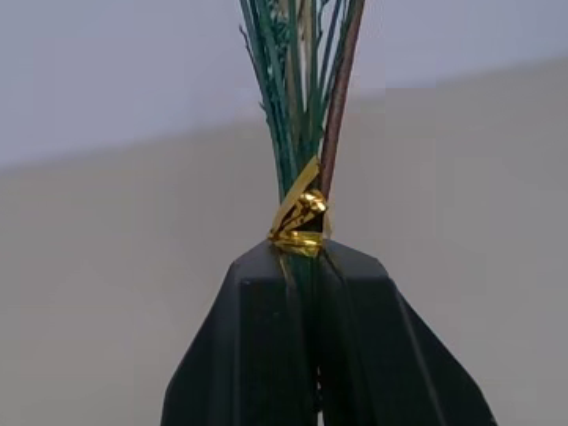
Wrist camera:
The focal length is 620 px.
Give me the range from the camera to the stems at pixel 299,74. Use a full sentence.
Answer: The camera is separated from the stems at pixel 299,74 by 0.104 metres.
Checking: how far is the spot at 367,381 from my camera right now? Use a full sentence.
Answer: From the viewpoint of this photo, the spot at 367,381 is 0.066 metres away.
